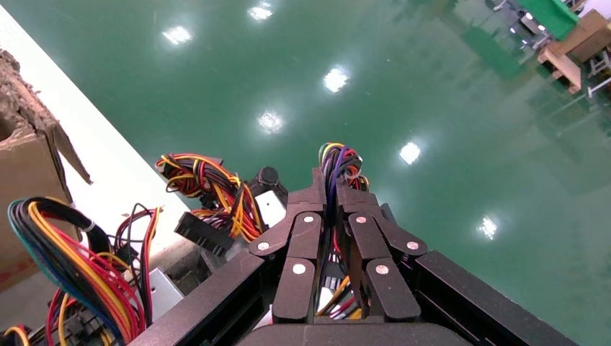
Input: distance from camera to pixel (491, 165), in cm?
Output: The camera is 246 cm from pixel (491, 165).
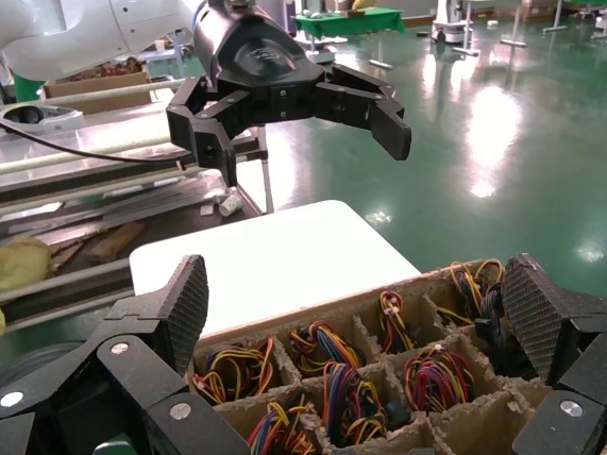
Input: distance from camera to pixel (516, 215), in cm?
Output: The camera is 259 cm from pixel (516, 215).
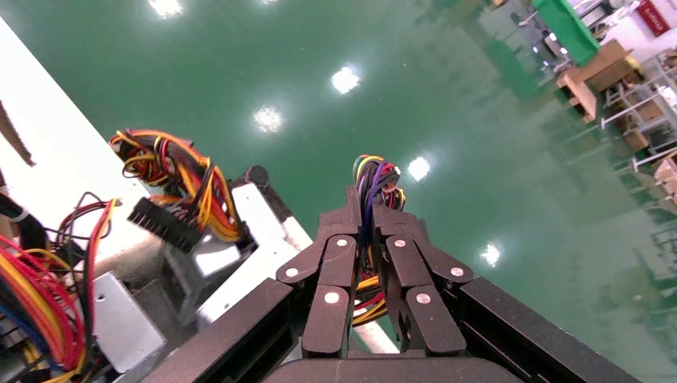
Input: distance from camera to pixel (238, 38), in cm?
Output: The camera is 183 cm from pixel (238, 38).
